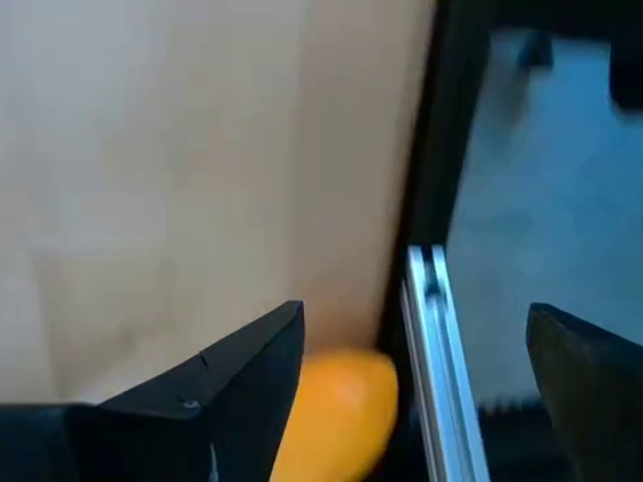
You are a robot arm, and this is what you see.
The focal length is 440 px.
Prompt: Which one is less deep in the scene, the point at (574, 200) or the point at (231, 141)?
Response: The point at (231, 141) is closer to the camera.

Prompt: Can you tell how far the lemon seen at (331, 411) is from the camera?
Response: Somewhere near 19.6 centimetres.

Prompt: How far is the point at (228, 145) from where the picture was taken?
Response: I'd say 17.1 centimetres.

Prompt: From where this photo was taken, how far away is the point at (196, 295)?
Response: I'd estimate 19.6 centimetres.

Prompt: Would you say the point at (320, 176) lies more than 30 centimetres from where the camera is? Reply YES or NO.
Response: NO.

